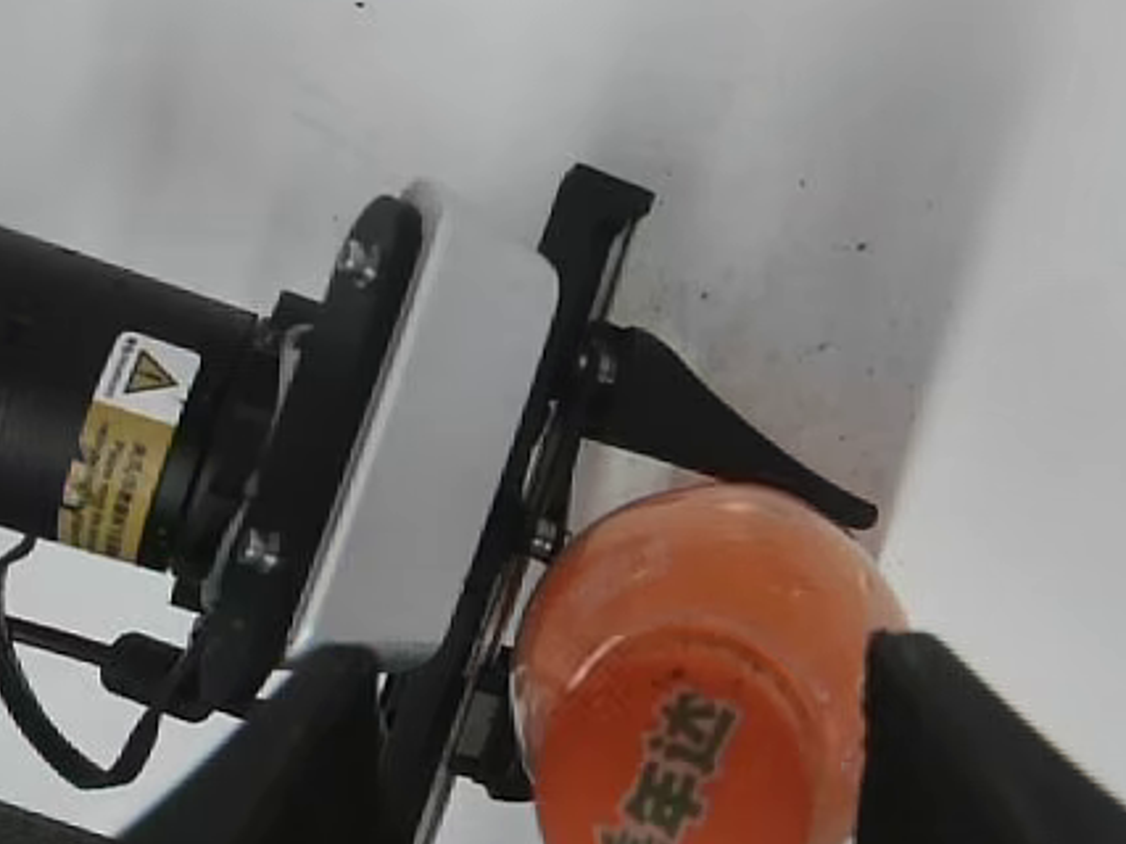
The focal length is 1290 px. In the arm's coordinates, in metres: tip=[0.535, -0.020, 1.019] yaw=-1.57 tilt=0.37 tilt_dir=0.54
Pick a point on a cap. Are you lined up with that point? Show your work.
Cap: pixel (697, 797)
Where the gripper would land: (675, 641)
Offset right in the picture ≈ 0.003 m
Offset up in the picture ≈ -0.019 m
Picture right, in the arm's axes = (cos(yaw), sin(yaw)) = (cos(-1.57), sin(-1.57)) = (0.001, -1.000)
Picture up, in the arm's axes = (-sin(yaw), cos(yaw)) = (1.000, 0.001)
Move = offset right · picture right + offset up · picture up = 0.003 · (0.001, -1.000) + (-0.019) · (1.000, 0.001) = (-0.019, -0.003) m
New position = tip + move = (0.535, -0.020) + (-0.019, -0.003) = (0.516, -0.023) m
Distance to move = √((-0.019)² + (-0.003)²) = 0.019 m
Lined up (within 0.02 m)? 0.019 < 0.02, so yes
